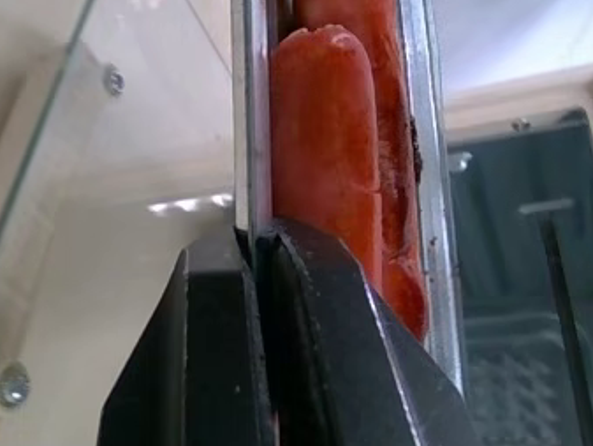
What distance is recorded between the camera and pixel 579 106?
310 millimetres

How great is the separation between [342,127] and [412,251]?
3.3cm

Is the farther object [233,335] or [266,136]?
[266,136]

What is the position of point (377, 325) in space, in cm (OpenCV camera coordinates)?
(0.8, 1.0, 6.9)

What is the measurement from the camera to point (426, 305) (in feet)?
0.439

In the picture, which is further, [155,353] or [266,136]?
[266,136]

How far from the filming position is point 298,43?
106 mm

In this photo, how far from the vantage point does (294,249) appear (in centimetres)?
8.3

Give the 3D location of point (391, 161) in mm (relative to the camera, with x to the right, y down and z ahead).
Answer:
(16, -11, 120)

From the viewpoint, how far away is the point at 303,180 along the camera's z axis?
0.102m

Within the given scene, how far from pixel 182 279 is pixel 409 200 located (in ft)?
0.186

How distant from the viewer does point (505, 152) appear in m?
0.340

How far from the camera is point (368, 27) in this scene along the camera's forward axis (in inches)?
4.77

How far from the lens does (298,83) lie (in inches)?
4.09

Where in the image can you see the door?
[65,203]

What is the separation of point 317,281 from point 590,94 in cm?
26.5
